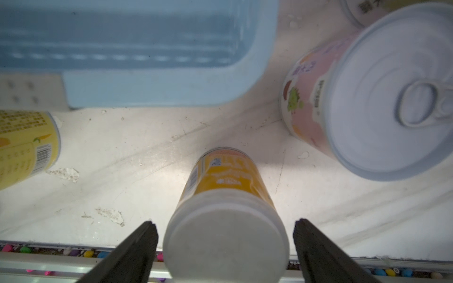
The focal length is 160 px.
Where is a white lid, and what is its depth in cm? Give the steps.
Position in the image: (225, 239)
Edge pixels: (164, 235), (286, 236)
Span in pixels = sqrt((286 - 164)^2 + (236 - 235)^2) = 122 px
Physical span ≈ 6.1 cm
Depth = focal length * physical span / span in pixels = 160 * 6.1 / 122 = 8.0 cm
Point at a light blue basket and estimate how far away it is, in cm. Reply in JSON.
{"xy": [137, 31], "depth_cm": 12.1}
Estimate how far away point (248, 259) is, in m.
0.08
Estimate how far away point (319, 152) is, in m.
0.15
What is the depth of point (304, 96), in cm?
9.5
